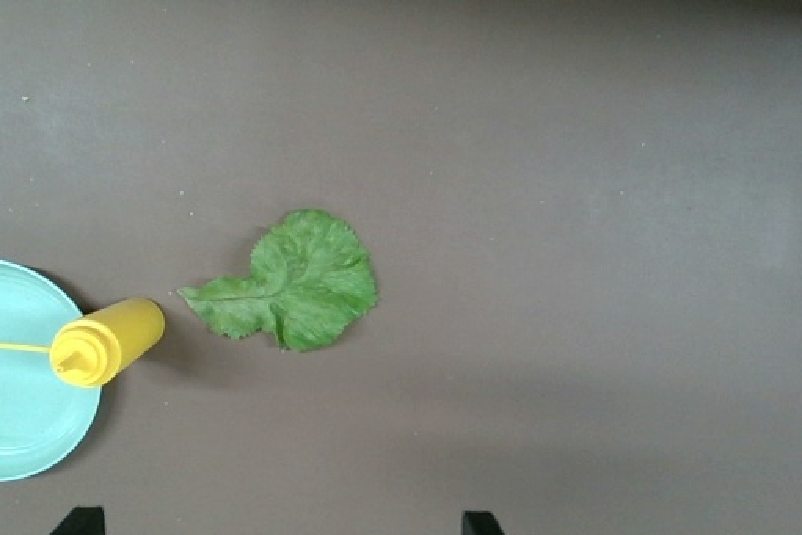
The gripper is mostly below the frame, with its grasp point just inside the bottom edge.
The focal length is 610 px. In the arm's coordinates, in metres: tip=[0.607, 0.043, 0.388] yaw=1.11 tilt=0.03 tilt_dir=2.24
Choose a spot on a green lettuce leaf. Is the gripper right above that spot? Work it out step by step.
Green lettuce leaf: at (309, 284)
Going straight down, the gripper lands at: (305, 333)
Error right in the image ≈ 0.004 m
Error up in the image ≈ 0.043 m
Image right, in the arm's axes = (cos(yaw), sin(yaw)) = (cos(1.11), sin(1.11)) = (0.445, 0.896)
Image up, in the arm's axes = (-sin(yaw), cos(yaw)) = (-0.896, 0.445)
Move = error right × image right + error up × image up = 0.004 × (0.445, 0.896) + 0.043 × (-0.896, 0.445) = (-0.037, 0.023) m
Target = tip + move = (0.607, 0.043) + (-0.037, 0.023) = (0.570, 0.066) m
Distance to move = √((-0.037)² + 0.023²) = 0.044 m
Lined up (within 0.02 m)? 0.044 ≥ 0.02, so no
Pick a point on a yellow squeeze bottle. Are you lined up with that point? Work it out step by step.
Yellow squeeze bottle: at (99, 344)
Going straight down, the gripper lands at: (305, 333)
Error right in the image ≈ -0.139 m
Error up in the image ≈ 0.012 m
Image right, in the arm's axes = (cos(yaw), sin(yaw)) = (cos(1.11), sin(1.11)) = (0.445, 0.896)
Image up, in the arm's axes = (-sin(yaw), cos(yaw)) = (-0.896, 0.445)
Move = error right × image right + error up × image up = -0.139 × (0.445, 0.896) + 0.012 × (-0.896, 0.445) = (-0.073, -0.119) m
Target = tip + move = (0.607, 0.043) + (-0.073, -0.119) = (0.534, -0.076) m
Distance to move = √((-0.073)² + (-0.119)²) = 0.140 m
Lined up (within 0.02 m)? 0.140 ≥ 0.02, so no
